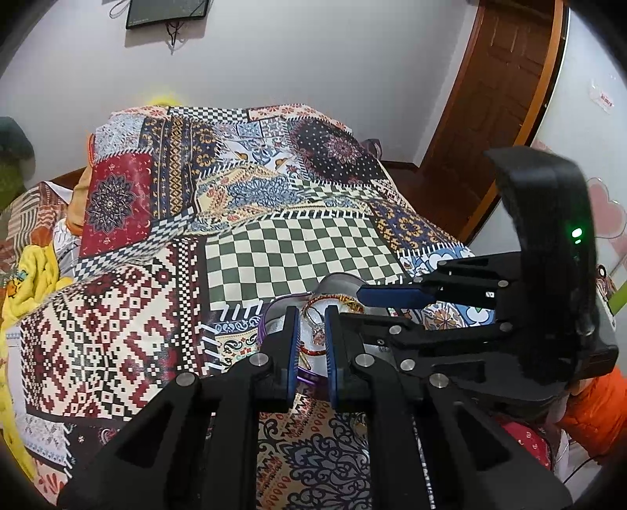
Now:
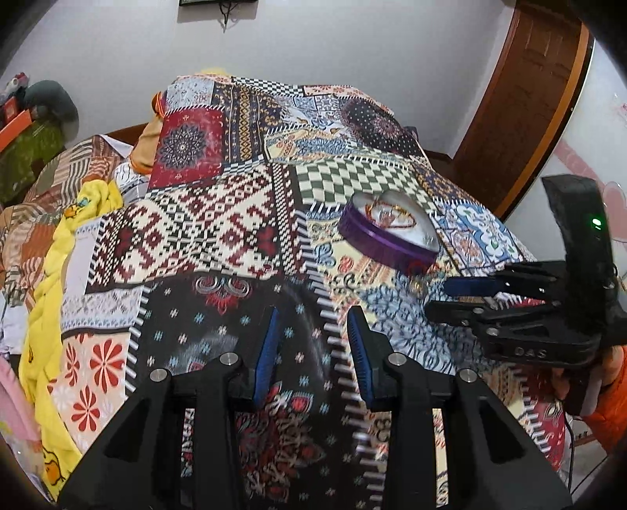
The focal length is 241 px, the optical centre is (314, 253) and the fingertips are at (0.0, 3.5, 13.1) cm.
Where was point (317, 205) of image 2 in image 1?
[230, 310]
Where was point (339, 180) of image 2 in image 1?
[264, 259]
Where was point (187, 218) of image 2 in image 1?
[86, 338]
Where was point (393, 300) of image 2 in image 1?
[329, 454]
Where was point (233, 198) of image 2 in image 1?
[128, 311]
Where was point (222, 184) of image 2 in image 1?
[117, 287]
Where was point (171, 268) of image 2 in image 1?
[81, 406]
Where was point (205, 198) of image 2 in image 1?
[99, 311]
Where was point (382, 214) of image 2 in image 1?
[314, 331]
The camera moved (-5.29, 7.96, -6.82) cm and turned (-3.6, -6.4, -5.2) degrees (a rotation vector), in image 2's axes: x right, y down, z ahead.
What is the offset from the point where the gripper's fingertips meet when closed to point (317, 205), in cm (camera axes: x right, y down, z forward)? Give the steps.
Match in image 1: (230, 310)
Lens distortion: small
Corrected for the turn = (230, 310) rotated by (3.6, 6.4, 5.2) degrees = (256, 286)
Disparity in y = 286 - 205 = 81 px
Pixels from centre = 286 - 253 = 33 px
Depth = (focal length * move down - pixels from centre * move ahead) / disparity = (241 * 7.96 - 33 * (-6.82)) / 81 = (1918.36 - (-225.06)) / 81 = 2143.42 / 81 = 26.5 cm
Right of the camera = (x - centre x) * depth / focal length = (317 - 314) * 26.5 / 241 = 0.3 cm
Down from the camera = (y - centre y) * depth / focal length = (205 - 253) * 26.5 / 241 = -5.3 cm
From the fingertips = (right, down, depth) - fingertips = (0.3, -5.3, 26.5) - (0.0, 3.5, 13.1) = (0.3, -8.8, 13.4) cm
Is that point where the fingertips would close? no
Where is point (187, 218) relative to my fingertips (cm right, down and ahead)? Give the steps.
Match in image 1: (86, 338)
Lens distortion: too large to triangulate
Depth: about 21.0 cm
Right of the camera: about -12.4 cm
Down from the camera: about -3.4 cm
From the fingertips = (right, down, depth) - fingertips = (-12.4, -3.4, 21.0) - (0.0, 3.5, 13.1) = (-12.4, -6.9, 7.9) cm
Is that point where the fingertips would close? no
